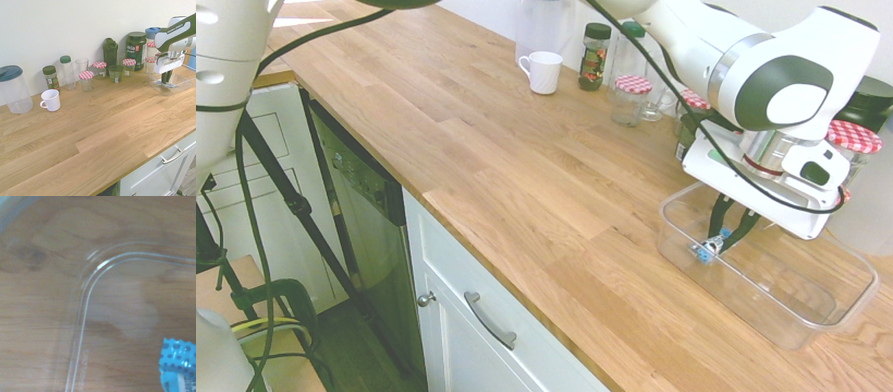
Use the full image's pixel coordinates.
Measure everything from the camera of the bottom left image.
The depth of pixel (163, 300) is 0.16 m.
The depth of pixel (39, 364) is 0.17 m.
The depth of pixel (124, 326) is 0.16 m.
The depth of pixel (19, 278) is 0.17 m.
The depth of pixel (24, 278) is 0.17 m.
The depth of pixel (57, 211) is 0.17 m.
